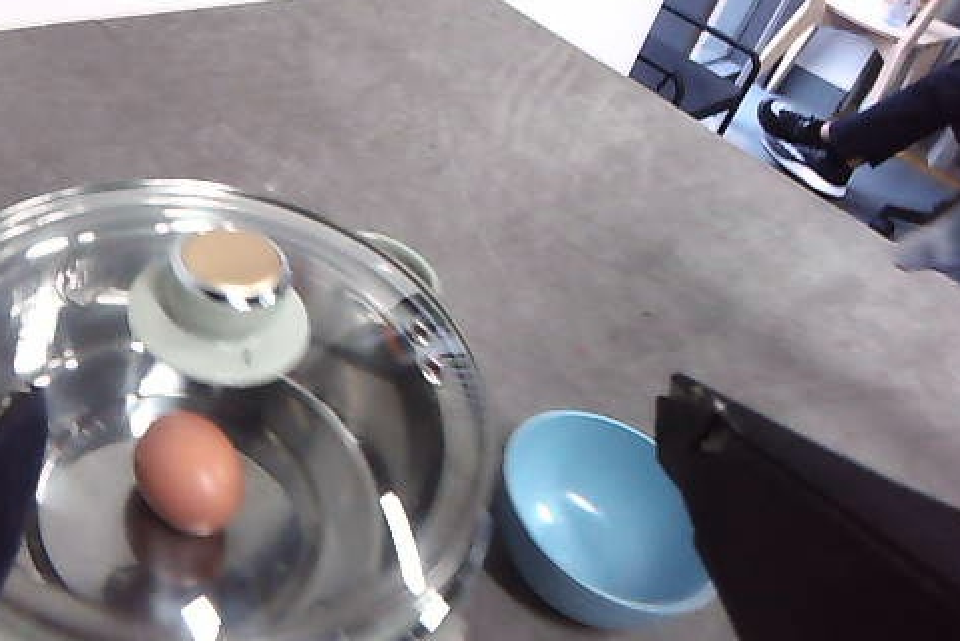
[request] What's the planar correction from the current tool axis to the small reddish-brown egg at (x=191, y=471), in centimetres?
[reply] 7 cm left and 16 cm down.
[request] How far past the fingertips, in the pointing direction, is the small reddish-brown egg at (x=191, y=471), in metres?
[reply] 0.21 m.
